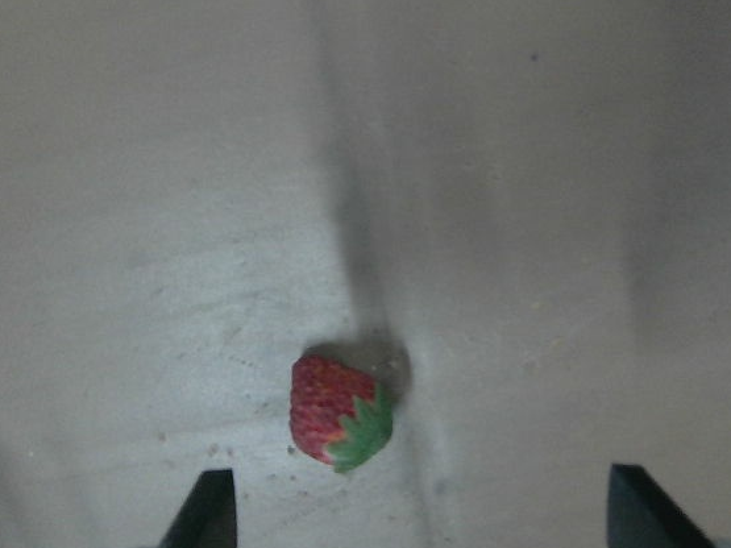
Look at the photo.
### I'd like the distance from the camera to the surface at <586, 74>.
208 mm

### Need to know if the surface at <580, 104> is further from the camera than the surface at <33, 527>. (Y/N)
N

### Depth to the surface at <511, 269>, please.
227 mm

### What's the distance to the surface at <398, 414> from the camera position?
245 mm

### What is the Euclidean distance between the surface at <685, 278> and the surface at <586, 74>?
83 mm

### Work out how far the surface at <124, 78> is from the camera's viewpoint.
219 mm

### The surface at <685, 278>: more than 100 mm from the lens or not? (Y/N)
Y

